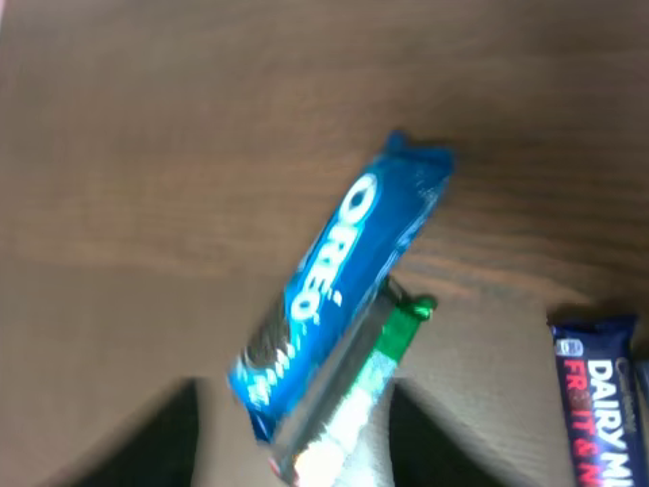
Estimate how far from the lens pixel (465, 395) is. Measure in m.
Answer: 0.250 m.
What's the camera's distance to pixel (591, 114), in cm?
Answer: 25.4 cm.
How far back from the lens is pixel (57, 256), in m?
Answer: 0.347 m.
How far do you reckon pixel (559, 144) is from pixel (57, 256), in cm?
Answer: 37.1 cm.
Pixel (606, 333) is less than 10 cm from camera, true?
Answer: No.
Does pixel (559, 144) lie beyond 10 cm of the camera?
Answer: Yes.
